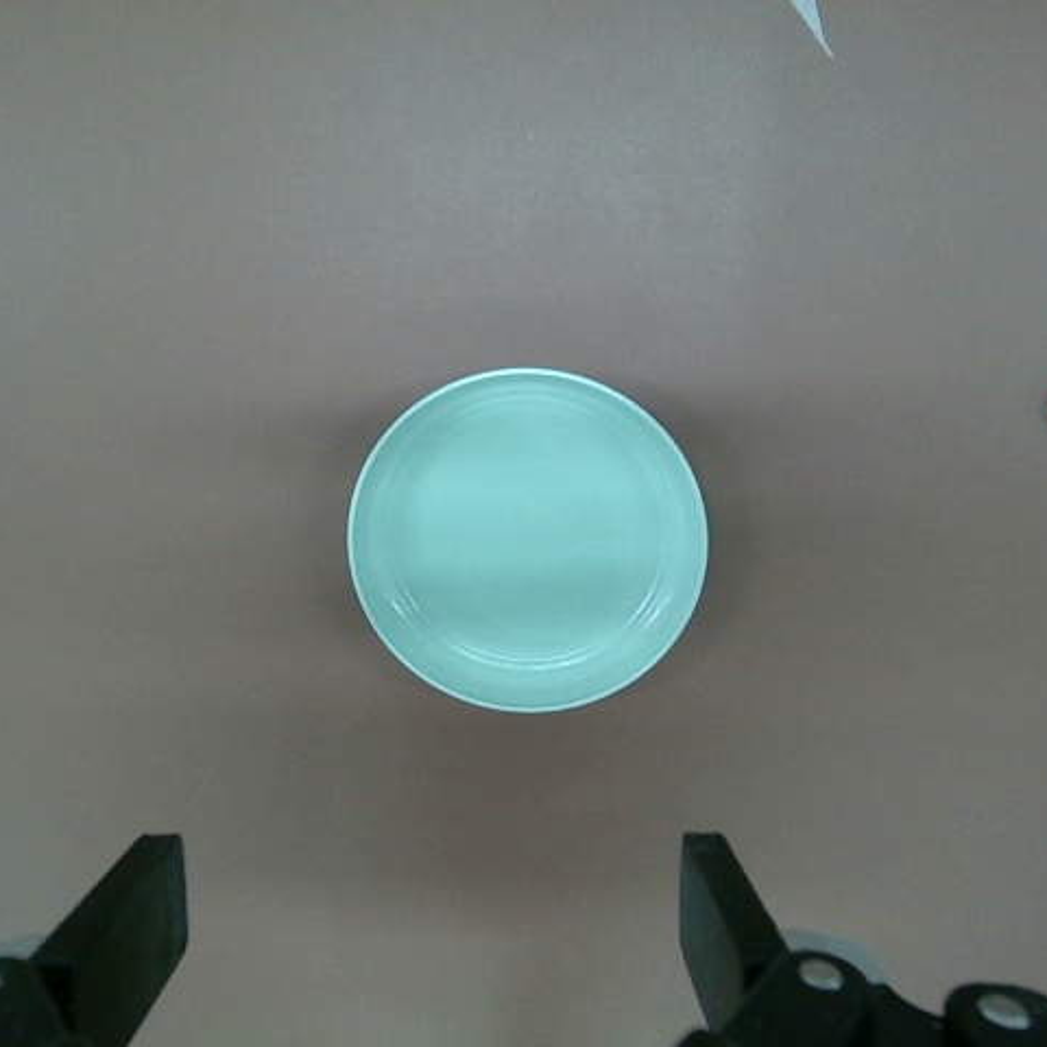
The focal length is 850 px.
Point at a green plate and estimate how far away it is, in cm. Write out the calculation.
Location: (528, 539)
Edges: (347, 540), (705, 540)
Apparent size = 705 - 347 = 358 px
Actual size: about 19.5 cm
Depth = focal length * actual size / apparent size = 850 * 19.5 / 358 = 46.3 cm
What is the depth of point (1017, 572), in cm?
47.2
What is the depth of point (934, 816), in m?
0.516
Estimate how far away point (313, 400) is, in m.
0.474
